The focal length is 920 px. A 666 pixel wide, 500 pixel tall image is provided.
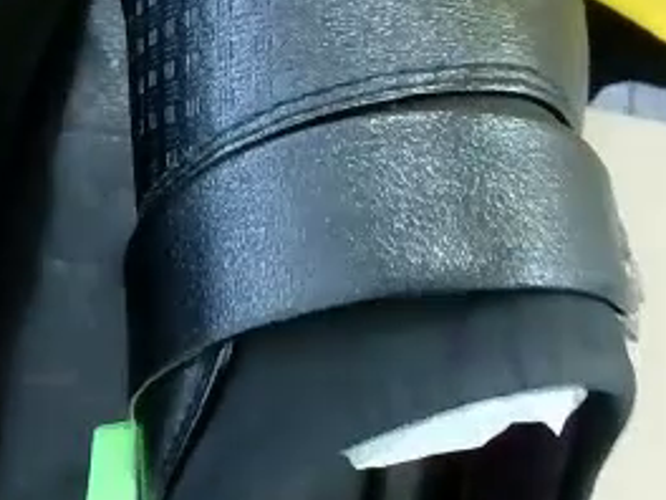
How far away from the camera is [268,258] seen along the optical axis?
0.105 m

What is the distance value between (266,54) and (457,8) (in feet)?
0.085

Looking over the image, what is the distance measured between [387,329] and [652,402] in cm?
24.1

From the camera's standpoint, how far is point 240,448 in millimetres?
106

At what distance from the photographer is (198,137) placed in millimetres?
115

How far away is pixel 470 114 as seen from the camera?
0.360ft

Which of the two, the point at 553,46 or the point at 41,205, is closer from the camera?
the point at 553,46

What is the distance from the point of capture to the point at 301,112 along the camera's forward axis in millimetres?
110

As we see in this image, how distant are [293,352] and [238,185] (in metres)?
0.021

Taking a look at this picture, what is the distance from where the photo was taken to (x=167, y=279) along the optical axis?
113 mm

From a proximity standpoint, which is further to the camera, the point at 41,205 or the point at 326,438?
the point at 41,205

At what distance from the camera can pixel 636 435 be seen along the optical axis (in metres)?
0.313

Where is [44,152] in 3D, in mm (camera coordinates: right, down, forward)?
(-70, -24, 214)

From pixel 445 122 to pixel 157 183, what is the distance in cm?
3.9

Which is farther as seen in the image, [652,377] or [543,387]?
[652,377]

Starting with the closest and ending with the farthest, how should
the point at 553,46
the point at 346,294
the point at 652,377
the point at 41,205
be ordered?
the point at 346,294
the point at 553,46
the point at 41,205
the point at 652,377

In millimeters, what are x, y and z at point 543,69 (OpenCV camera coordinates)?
(29, -24, 122)

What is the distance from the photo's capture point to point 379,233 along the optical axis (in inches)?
4.11

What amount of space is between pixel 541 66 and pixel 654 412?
229mm

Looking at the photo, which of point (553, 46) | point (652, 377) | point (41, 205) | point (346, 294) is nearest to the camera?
point (346, 294)

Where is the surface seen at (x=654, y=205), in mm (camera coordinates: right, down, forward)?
(121, -15, 329)

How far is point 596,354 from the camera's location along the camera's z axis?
110mm

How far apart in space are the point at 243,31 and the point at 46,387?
0.135 metres
